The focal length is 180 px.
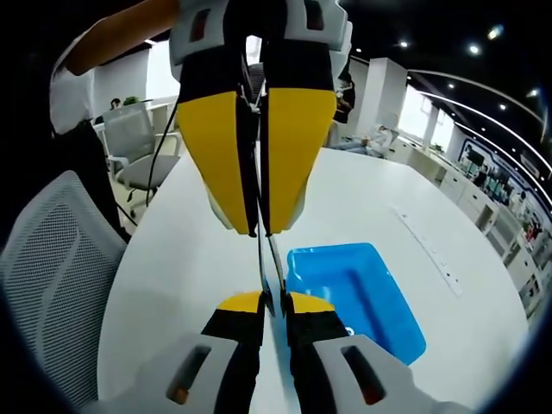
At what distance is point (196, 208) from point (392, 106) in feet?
15.47

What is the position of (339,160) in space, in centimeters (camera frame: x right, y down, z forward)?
(23.9, -19.3, 65.7)

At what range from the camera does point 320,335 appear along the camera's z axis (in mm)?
61

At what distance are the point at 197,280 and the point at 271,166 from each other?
205mm

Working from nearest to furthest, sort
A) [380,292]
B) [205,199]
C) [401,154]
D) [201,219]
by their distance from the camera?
[380,292] → [201,219] → [205,199] → [401,154]

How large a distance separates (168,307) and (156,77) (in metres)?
5.06

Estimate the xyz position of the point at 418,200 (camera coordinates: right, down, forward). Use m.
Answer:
(0.498, -0.037, 0.501)

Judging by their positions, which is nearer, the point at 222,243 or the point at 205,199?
the point at 222,243

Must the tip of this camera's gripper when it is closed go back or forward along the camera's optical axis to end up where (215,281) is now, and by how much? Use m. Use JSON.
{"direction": "forward", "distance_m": 0.081}

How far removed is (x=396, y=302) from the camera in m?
0.16

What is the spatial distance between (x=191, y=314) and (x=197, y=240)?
0.391ft

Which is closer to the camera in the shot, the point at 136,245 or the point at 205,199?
the point at 136,245

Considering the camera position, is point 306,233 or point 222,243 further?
point 306,233

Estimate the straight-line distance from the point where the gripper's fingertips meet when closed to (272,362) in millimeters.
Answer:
92

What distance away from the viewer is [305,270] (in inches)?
8.64

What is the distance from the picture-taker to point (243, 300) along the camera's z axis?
0.09 metres

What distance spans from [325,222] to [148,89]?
16.721 feet

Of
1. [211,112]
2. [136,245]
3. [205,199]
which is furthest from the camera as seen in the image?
[205,199]

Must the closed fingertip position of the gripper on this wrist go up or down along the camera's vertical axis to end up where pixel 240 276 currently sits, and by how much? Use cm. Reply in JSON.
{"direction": "down", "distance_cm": 2.2}

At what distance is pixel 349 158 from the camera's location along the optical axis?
0.72m

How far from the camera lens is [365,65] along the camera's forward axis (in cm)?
310.5

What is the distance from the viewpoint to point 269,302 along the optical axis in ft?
0.35

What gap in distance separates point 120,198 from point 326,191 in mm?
1758

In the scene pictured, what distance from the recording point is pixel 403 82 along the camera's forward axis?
8.958ft

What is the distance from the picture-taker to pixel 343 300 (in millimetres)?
203

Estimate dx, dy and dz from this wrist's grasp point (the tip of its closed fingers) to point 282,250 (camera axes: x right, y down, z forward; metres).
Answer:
(0.004, -0.003, 0.141)

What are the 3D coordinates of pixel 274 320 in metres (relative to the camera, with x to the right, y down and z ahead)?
(-0.003, 0.122, 0.178)
